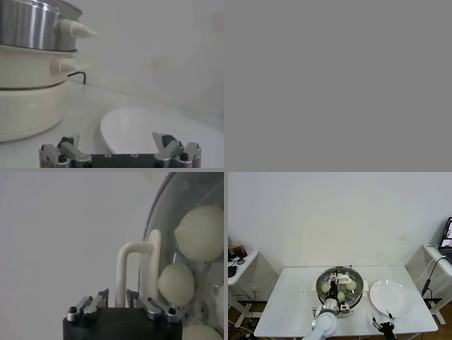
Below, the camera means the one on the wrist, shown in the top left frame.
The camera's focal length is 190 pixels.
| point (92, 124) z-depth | 40.9 centimeters |
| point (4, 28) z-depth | 23.2 centimeters |
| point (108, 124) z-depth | 37.6 centimeters |
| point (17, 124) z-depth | 27.6 centimeters |
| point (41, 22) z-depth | 26.1 centimeters |
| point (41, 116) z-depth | 30.7 centimeters |
